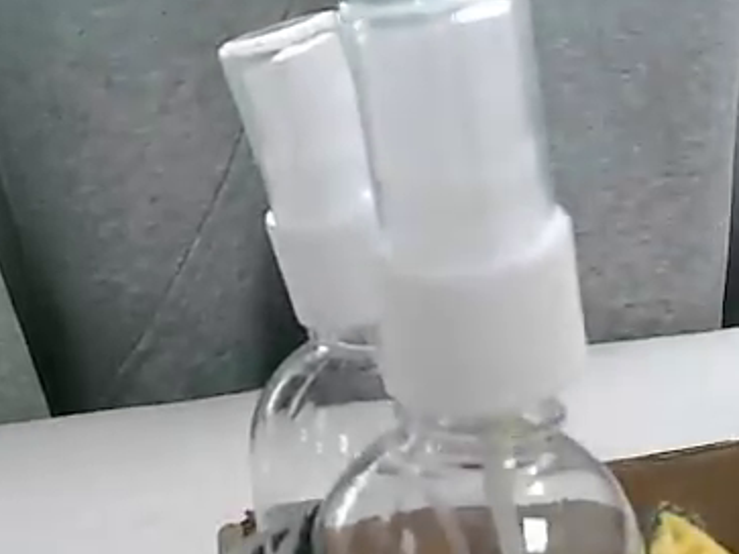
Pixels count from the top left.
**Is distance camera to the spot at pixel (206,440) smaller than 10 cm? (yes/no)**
no

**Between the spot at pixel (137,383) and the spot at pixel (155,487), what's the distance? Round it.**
11 cm

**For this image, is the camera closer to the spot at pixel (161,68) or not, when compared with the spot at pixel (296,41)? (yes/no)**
no

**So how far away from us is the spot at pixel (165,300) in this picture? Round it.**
39 cm

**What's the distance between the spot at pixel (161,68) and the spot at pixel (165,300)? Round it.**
9 cm

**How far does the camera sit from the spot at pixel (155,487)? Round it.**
30 cm

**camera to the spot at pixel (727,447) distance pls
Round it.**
21 cm

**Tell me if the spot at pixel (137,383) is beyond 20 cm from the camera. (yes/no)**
yes

